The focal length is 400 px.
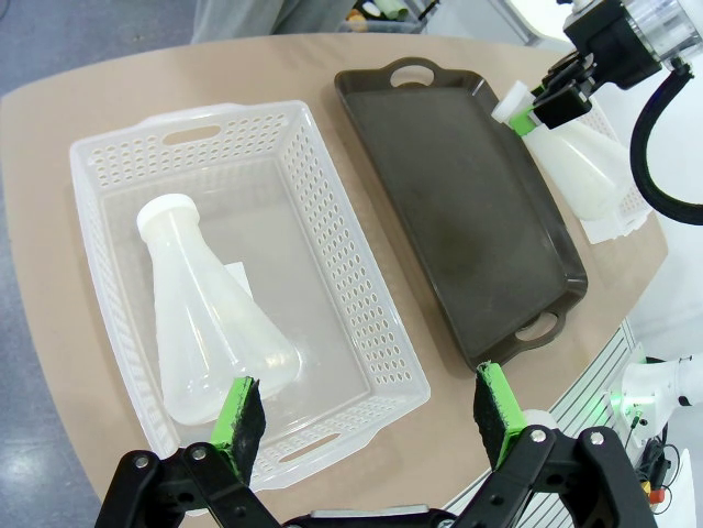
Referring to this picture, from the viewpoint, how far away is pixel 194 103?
38.0 centimetres

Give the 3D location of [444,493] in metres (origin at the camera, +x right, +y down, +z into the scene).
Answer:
(0.099, 0.237, 0.367)

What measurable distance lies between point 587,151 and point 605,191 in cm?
5.0

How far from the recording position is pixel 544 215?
543mm

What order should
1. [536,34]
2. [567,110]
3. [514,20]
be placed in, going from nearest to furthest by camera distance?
[567,110] → [536,34] → [514,20]

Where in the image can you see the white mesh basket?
(364, 275)

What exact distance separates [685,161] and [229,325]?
1.593 m

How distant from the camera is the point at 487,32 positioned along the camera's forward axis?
156.3 centimetres

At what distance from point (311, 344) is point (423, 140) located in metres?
0.301

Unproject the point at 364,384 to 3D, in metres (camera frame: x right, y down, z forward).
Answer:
(0.013, 0.110, 0.368)

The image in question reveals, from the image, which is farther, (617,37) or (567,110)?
(567,110)

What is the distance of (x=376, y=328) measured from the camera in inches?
13.37

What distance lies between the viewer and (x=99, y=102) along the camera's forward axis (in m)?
0.334

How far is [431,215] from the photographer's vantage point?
46.0 centimetres

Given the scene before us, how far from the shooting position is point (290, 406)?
0.335 meters

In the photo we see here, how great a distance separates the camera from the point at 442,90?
1.784 feet

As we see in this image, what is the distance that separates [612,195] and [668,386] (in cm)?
58.5

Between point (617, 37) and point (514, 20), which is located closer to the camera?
point (617, 37)
